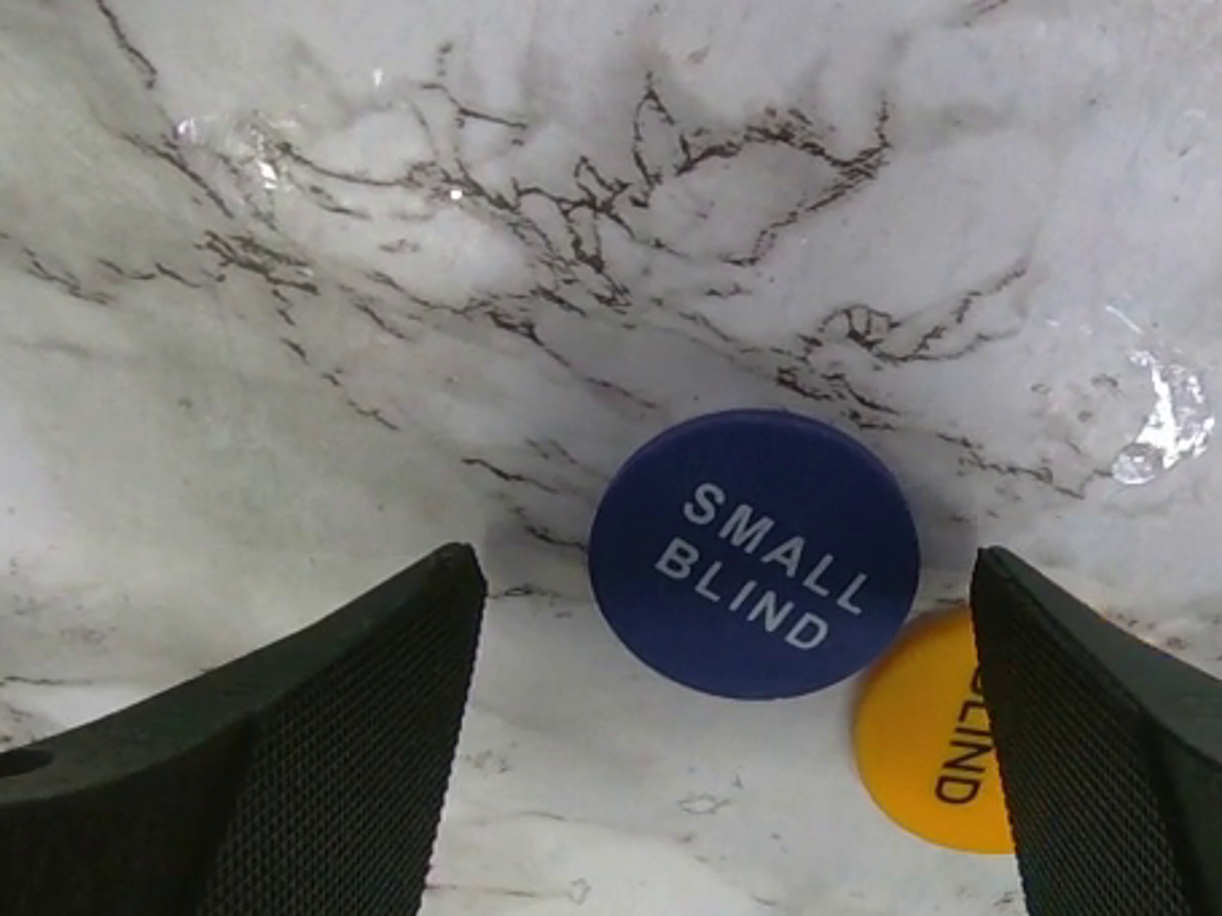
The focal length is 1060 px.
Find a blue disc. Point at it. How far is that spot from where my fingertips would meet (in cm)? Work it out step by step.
Where the fingertips would meet: pixel (723, 570), depth ~ 14.9 cm
Blue disc: pixel (753, 538), depth ~ 14.5 cm
Ahead = object depth - fingertip depth = 14.5 - 14.9 = -0.4 cm
Right of the fingertips ~ 0.4 cm
Down from the fingertips ~ -0.5 cm
Total distance = sqrt(ahead**2 + right**2 + down**2) = sqrt((-0.4)**2 + 0.4**2 + (-0.5)**2) = 0.8 cm
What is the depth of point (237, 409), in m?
0.15
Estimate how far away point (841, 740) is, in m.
0.17
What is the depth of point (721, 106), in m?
0.13
